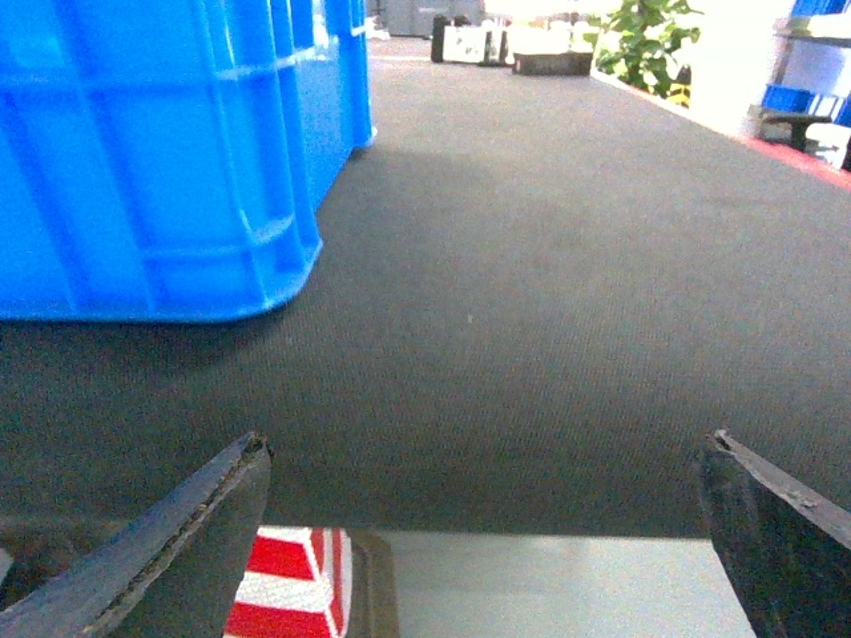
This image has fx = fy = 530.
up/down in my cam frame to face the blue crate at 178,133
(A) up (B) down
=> (A) up
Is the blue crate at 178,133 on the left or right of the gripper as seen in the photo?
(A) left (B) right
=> (A) left
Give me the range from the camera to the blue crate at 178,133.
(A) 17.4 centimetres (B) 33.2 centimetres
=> (A) 17.4 centimetres
